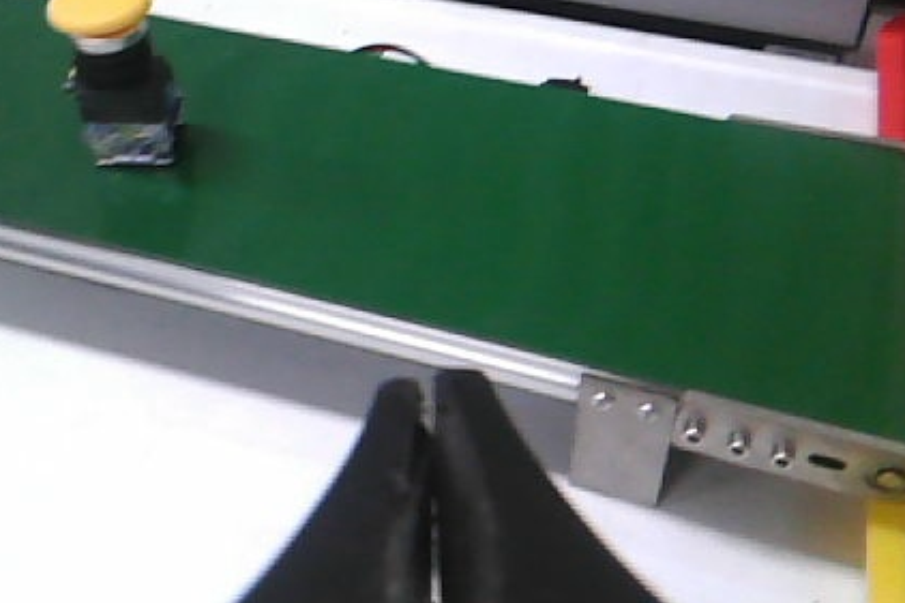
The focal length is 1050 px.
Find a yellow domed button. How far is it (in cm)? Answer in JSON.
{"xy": [99, 5], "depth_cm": 40.1}
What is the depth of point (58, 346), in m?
0.461
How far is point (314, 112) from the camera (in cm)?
46.2
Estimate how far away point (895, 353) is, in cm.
36.2
